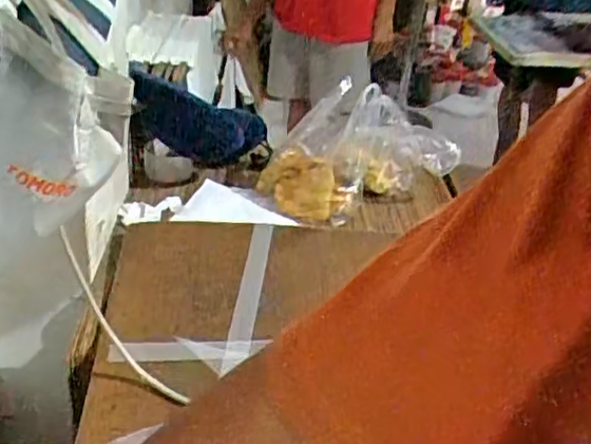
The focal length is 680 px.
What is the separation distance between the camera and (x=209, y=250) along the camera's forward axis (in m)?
0.98

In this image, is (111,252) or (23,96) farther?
(111,252)

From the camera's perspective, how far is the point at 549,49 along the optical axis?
220.9 centimetres

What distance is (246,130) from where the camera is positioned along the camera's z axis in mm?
1167

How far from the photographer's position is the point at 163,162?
45.57 inches

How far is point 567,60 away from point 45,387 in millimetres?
1899

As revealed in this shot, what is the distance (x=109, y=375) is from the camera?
759 millimetres

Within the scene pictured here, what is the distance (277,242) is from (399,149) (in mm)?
318

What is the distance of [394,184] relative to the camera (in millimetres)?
1203

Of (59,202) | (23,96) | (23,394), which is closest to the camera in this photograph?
(23,96)

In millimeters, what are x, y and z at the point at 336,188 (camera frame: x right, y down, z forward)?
(67, -55, 1128)

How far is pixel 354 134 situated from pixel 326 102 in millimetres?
71

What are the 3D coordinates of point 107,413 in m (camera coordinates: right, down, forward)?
(-0.199, 0.202, 0.715)

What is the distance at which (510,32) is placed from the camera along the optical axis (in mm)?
2204

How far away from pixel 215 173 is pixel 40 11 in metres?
0.78

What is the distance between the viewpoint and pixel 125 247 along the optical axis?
95.4 centimetres

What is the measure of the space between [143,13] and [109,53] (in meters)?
1.37

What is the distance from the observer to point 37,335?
38.92 inches

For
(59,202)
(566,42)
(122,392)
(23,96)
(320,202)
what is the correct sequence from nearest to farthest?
(23,96) → (59,202) → (122,392) → (320,202) → (566,42)

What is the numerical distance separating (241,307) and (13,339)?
35.2 cm

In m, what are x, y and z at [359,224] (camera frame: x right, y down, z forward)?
(0.103, 0.004, 1.110)

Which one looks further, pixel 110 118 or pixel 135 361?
pixel 135 361

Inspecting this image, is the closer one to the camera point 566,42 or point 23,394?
point 23,394
